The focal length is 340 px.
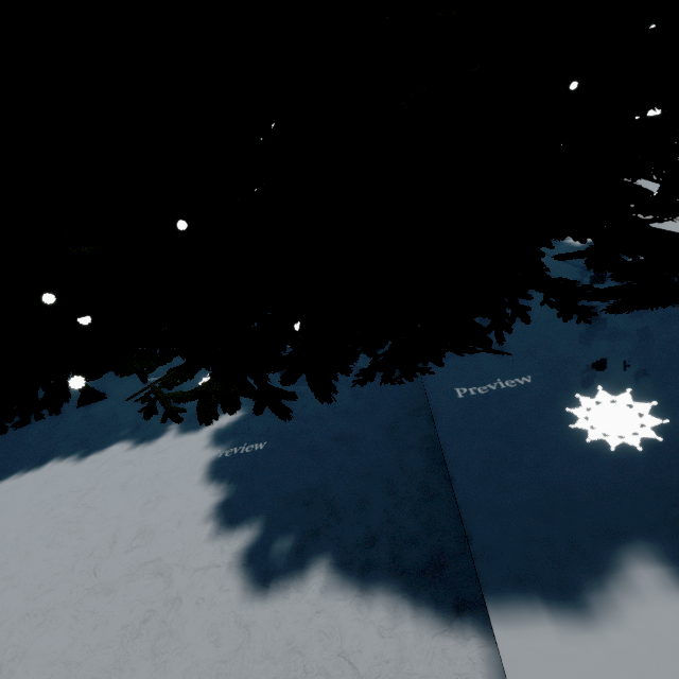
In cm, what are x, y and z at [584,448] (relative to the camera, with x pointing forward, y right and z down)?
(215, 155, 69)

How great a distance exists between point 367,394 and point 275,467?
4.03 ft

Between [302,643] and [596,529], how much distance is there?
1.62 m

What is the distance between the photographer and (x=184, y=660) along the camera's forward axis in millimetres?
1879

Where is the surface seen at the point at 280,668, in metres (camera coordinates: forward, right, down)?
(1.71, -0.30, 1.66)

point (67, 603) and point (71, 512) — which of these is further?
point (71, 512)

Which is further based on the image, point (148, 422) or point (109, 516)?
point (148, 422)

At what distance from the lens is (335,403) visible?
3754 millimetres

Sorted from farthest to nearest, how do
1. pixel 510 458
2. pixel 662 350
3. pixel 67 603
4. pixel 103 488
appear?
pixel 103 488 → pixel 662 350 → pixel 67 603 → pixel 510 458

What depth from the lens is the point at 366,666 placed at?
1612 millimetres

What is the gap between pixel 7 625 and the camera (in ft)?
7.91

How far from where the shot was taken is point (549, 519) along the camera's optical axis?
183cm

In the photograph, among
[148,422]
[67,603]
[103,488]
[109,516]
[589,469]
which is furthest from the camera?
[148,422]

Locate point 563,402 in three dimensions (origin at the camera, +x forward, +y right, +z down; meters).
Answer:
(2.56, 1.69, 0.48)

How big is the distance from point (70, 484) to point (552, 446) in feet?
15.9

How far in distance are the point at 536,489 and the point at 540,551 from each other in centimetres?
37

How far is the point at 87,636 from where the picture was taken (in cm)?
216

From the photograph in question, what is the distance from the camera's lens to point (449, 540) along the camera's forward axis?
2.04 m

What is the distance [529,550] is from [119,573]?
2810 mm

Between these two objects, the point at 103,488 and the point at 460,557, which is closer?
the point at 460,557

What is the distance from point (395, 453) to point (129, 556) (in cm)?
224

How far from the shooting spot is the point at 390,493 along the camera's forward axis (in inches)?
96.7

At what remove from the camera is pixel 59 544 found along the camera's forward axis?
301 cm
